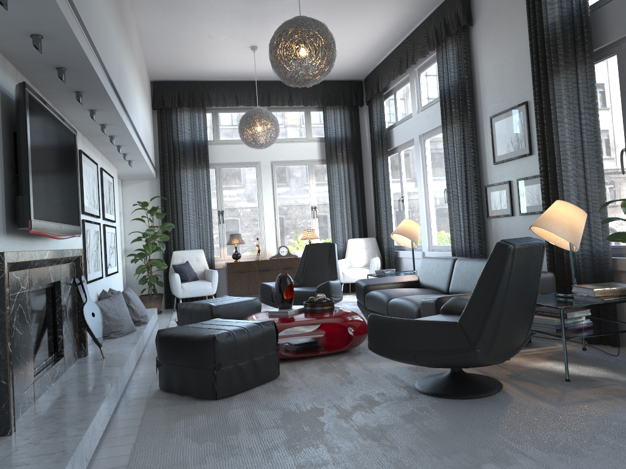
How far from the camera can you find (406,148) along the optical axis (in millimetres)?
7363

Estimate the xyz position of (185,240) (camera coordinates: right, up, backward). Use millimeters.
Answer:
(-1835, -396, -7800)

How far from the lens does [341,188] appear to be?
27.3 ft

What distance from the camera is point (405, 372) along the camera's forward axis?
3.37 metres

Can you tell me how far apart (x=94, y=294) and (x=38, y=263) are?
195 cm

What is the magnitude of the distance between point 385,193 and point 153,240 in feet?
10.8

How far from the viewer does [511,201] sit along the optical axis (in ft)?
16.2

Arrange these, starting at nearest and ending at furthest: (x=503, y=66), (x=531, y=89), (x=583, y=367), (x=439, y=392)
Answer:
(x=439, y=392) → (x=583, y=367) → (x=531, y=89) → (x=503, y=66)

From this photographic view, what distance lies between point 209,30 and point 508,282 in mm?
4767

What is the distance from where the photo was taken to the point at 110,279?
5.64 m

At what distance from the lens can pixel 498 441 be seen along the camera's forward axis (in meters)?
2.22

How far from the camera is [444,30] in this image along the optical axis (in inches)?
225

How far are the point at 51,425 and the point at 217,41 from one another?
512 cm

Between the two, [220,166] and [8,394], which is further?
[220,166]

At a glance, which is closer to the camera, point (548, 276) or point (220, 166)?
point (548, 276)

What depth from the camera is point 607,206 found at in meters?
3.91

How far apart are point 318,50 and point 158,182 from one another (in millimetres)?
4378

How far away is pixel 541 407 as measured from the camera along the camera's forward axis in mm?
2597

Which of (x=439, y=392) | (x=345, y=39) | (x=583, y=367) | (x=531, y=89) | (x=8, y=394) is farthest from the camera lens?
(x=345, y=39)

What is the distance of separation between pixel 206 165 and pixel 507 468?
21.6 ft

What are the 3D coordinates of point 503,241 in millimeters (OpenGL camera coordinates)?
(921, -139, -2620)

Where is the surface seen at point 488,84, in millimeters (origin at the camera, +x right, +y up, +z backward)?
(1693, 1241, -5236)

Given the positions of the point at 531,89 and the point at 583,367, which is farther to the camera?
the point at 531,89
